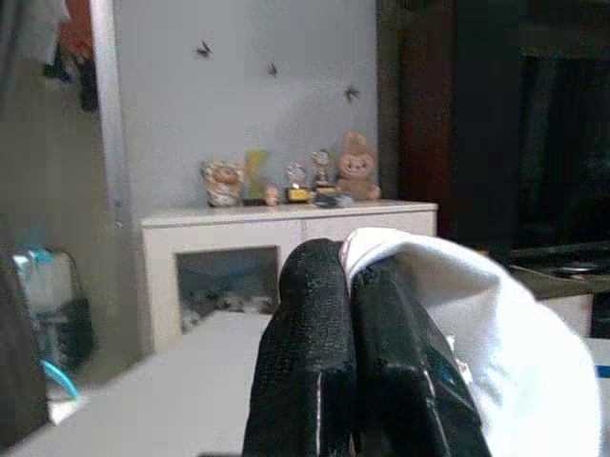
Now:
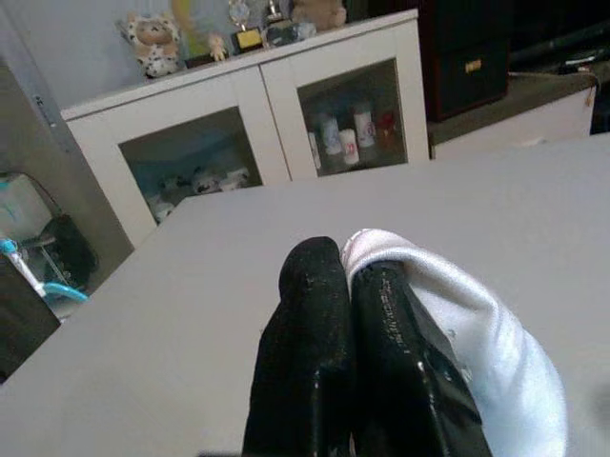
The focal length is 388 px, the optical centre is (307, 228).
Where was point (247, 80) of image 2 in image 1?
[290, 228]
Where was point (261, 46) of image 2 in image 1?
[306, 202]
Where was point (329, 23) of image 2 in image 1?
[365, 196]
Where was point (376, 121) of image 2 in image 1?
hidden
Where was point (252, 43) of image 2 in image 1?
[298, 198]
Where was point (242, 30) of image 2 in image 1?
[294, 188]
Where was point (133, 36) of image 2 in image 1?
[209, 174]
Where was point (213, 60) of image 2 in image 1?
[264, 203]
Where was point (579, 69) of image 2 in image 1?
[573, 276]
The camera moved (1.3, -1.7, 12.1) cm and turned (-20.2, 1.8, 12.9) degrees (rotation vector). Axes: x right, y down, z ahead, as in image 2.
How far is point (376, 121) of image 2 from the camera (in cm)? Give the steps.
In image 1: hidden, so can't triangulate
Depth by eye ≈ 98.9 cm
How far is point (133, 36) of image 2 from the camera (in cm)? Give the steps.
In image 1: (209, 174)
Lens distortion: small
Without the rotation = (209, 174) rotated by (20.2, -1.8, -12.9) degrees = (157, 50)
Shift in x = 157 − 133 = 24 px
Pixels from centre = 157 − 307 = -150 px
Depth = (focal length × move right − pixels from centre × move ahead) ÷ shift = (388 × 1.3 − (-150) × 12.1) ÷ 24 = (504.4 − (-1815)) ÷ 24 = 2319.4 ÷ 24 = 96.6 cm
